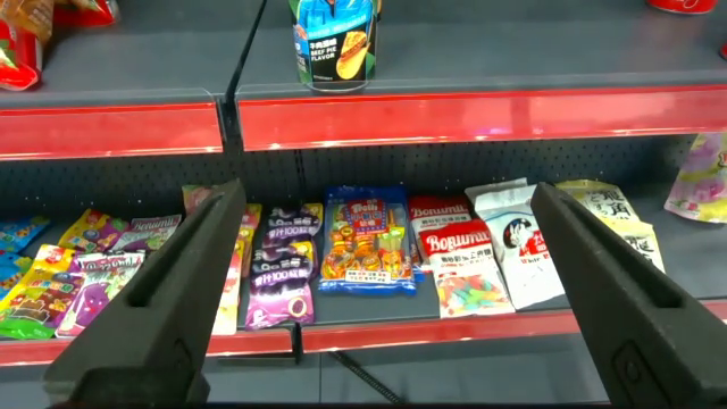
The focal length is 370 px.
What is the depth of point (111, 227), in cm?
73.4
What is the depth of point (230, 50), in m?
0.36
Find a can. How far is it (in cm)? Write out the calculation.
Pixel: (334, 23)
Edges: (295, 46), (375, 46)
Apparent size = 375 − 295 = 80 px
Real size ≈ 6.2 cm
Distance = focal length × real size / apparent size = 370 × 6.2 / 80 = 28.7 cm
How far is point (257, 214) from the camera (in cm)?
74.2
